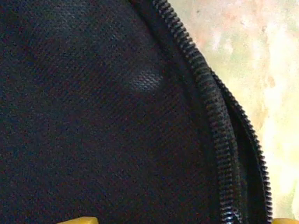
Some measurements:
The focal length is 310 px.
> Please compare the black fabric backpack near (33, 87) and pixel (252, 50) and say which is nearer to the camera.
The black fabric backpack near (33, 87) is the nearer one.
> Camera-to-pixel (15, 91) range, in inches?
Approximately 5.2 inches.
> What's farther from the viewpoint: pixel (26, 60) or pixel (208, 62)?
Pixel (208, 62) is deeper.
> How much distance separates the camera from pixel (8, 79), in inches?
The depth is 5.2 inches.
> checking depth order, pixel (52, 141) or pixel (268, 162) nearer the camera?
Pixel (52, 141) is nearer.
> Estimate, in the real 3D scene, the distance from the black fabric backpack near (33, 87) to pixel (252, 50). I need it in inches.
Looks like 4.5 inches.
